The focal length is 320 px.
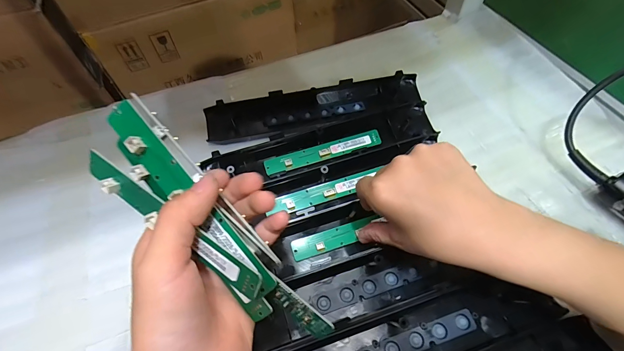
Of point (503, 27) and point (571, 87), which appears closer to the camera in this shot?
point (571, 87)

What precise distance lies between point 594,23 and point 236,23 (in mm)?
1181

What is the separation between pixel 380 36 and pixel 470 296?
39.4cm

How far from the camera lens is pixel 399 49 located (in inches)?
18.95

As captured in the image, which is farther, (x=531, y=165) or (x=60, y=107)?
(x=60, y=107)

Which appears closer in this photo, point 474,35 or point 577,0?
point 474,35

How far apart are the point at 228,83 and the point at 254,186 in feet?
0.995

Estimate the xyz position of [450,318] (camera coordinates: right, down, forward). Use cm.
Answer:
(11.9, 12.2, 27.3)

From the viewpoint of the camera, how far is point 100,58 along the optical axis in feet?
2.652

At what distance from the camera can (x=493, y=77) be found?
0.431 m

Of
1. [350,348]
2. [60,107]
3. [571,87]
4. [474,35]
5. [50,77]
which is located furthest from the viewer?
[60,107]

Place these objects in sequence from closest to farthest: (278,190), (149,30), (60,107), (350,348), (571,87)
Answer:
(350,348), (278,190), (571,87), (149,30), (60,107)

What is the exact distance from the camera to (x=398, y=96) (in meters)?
0.411

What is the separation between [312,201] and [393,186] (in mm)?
125

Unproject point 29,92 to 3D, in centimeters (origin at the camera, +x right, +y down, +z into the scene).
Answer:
(-87.2, -25.7, 98.8)

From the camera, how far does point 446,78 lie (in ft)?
1.413

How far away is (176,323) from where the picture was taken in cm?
14.3

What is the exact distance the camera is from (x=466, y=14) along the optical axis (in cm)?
50.9

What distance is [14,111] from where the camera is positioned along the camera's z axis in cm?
104.6

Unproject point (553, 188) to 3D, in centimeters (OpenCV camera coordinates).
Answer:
(25.7, 1.4, 34.0)

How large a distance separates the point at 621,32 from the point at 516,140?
3.555 ft

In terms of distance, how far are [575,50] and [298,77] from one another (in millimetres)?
1291

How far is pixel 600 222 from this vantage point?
31.8 centimetres
